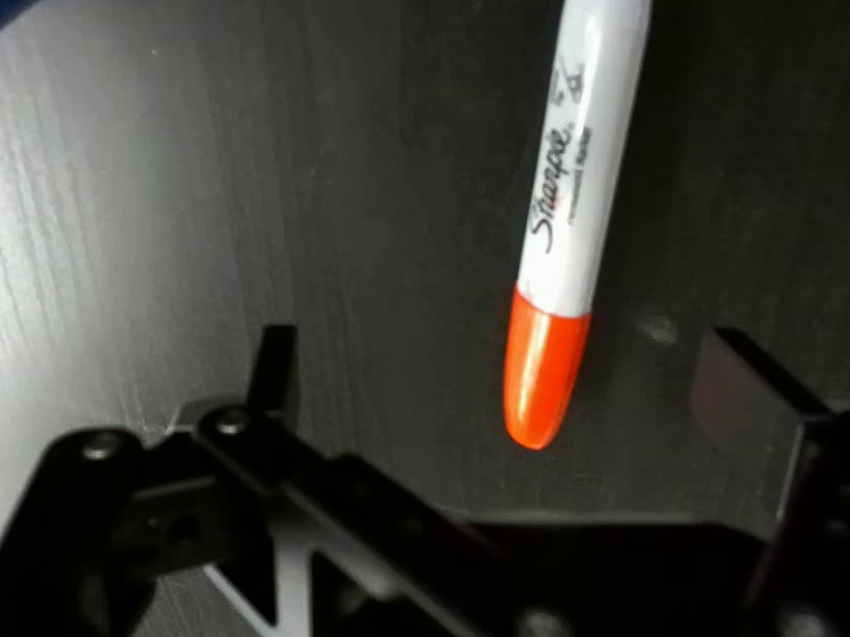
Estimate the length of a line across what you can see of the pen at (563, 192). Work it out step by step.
True size ≈ 1.9 cm
Edges: (532, 187), (613, 200)
Apparent size = √((613 − 532)² + (200 − 187)²) = 82 px
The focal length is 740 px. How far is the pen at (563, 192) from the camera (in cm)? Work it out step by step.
Distance from the camera = focal length × true size ÷ apparent size = 740 × 1.9 ÷ 82 = 17.1 cm
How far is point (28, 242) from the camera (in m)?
0.225
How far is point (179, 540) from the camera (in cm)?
11.5
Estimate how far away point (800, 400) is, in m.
0.128
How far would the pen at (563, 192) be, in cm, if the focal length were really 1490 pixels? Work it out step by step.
Distance from the camera = focal length × true size ÷ apparent size = 1490 × 1.9 ÷ 82 = 34.5 cm
